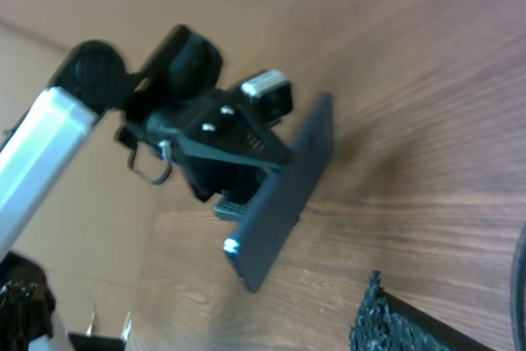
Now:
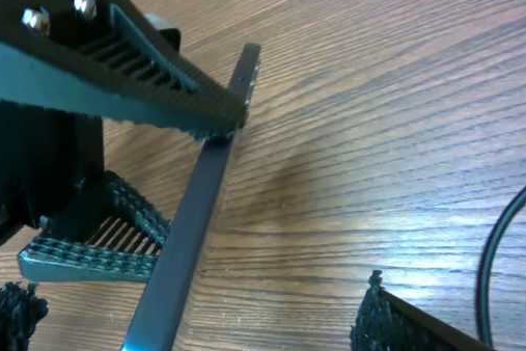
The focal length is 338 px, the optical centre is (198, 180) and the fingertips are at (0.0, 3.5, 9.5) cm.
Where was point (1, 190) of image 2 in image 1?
[204, 181]
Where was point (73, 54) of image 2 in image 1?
[222, 141]
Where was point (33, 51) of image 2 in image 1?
[208, 143]
